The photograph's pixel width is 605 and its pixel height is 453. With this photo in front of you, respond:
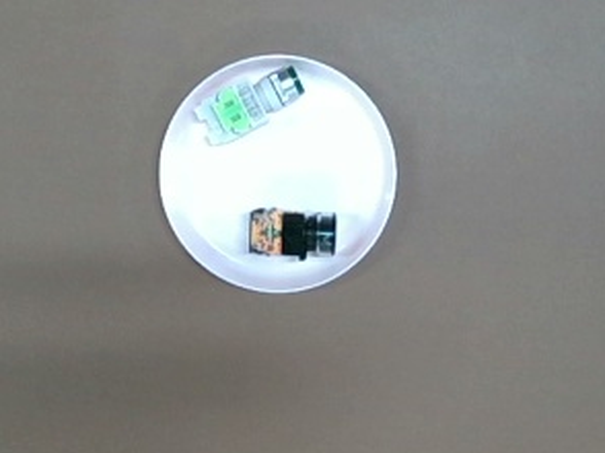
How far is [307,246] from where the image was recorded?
620 mm

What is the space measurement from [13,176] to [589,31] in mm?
471

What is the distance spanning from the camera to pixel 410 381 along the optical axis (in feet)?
2.145

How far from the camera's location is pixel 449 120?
632 millimetres

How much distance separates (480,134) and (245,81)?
0.623 ft

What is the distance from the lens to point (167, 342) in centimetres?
65.3

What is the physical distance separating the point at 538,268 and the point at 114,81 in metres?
0.371

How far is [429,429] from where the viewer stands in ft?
2.158

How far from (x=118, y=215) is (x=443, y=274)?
10.50 inches

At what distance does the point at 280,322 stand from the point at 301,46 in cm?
22.1

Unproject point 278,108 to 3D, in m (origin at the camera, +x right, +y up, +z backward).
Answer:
(-0.018, 0.090, -0.608)

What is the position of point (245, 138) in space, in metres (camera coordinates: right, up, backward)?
(-0.045, 0.069, -0.634)

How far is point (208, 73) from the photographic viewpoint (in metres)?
0.630

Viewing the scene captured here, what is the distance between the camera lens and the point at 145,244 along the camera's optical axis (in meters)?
0.645

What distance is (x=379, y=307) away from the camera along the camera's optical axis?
0.648m

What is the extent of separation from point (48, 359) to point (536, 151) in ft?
1.413

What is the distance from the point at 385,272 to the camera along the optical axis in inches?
25.40

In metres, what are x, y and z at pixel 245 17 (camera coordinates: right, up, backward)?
(-0.044, 0.164, -0.625)
